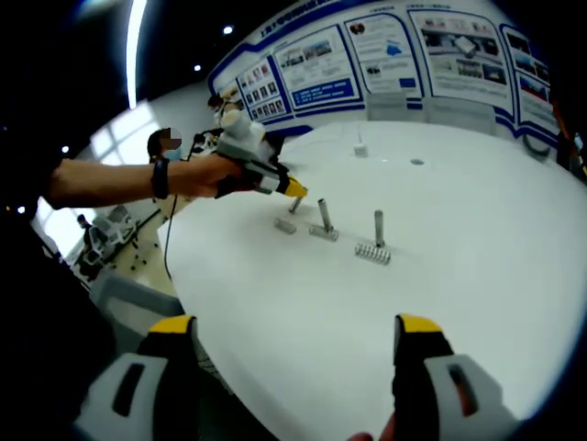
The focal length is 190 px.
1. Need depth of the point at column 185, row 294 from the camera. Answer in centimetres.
It's roughly 29.2 centimetres from the lens.
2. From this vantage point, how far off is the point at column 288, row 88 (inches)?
The camera is 91.0 inches from the point at column 288, row 88.
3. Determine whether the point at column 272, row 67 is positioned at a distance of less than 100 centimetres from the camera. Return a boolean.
False
